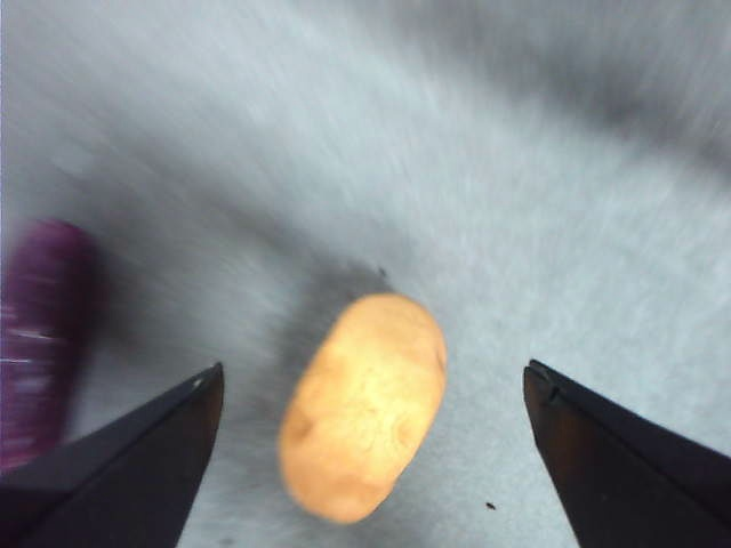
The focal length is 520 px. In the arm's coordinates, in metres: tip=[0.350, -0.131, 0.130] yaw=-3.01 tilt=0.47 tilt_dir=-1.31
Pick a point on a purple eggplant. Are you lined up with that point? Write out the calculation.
Purple eggplant: pixel (40, 330)
Spot straight below the gripper: (386, 364)
Offset right in the image ≈ -0.150 m
Offset up in the image ≈ 0.015 m
Image right, in the arm's axes = (cos(yaw), sin(yaw)) = (cos(-3.01), sin(-3.01)) = (-0.991, -0.131)
Image up, in the arm's axes = (-sin(yaw), cos(yaw)) = (0.131, -0.991)
Move = offset right × image right + offset up × image up = -0.150 × (-0.991, -0.131) + 0.015 × (0.131, -0.991) = (0.151, 0.005) m
Goal = tip + move = (0.350, -0.131) + (0.151, 0.005) = (0.501, -0.126) m
Distance to move = √(0.151² + 0.005²) = 0.151 m
Lined up (within 0.02 m)? 0.151 ≥ 0.02, so no
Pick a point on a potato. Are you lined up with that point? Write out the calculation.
Potato: pixel (363, 404)
Spot straight below the gripper: (386, 364)
Offset right in the image ≈ -0.009 m
Offset up in the image ≈ -0.015 m
Image right, in the arm's axes = (cos(yaw), sin(yaw)) = (cos(-3.01), sin(-3.01)) = (-0.991, -0.131)
Image up, in the arm's axes = (-sin(yaw), cos(yaw)) = (0.131, -0.991)
Move = offset right × image right + offset up × image up = -0.009 × (-0.991, -0.131) + (-0.015) × (0.131, -0.991) = (0.007, 0.016) m
Goal = tip + move = (0.350, -0.131) + (0.007, 0.016) = (0.357, -0.115) m
Distance to move = √(0.007² + 0.016²) = 0.017 m
Lined up (within 0.02 m)? 0.017 < 0.02, so yes
